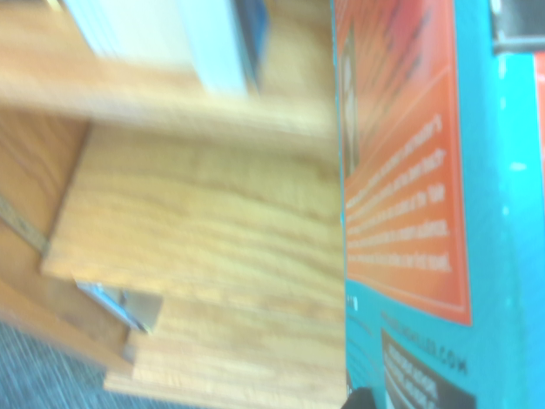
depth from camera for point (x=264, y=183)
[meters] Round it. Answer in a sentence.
The camera is 0.59 m from point (x=264, y=183).
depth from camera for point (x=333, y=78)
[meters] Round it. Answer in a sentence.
The camera is 0.23 m from point (x=333, y=78).
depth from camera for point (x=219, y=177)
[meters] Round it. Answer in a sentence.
The camera is 0.59 m from point (x=219, y=177).
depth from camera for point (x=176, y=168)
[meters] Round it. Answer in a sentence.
The camera is 0.60 m from point (x=176, y=168).
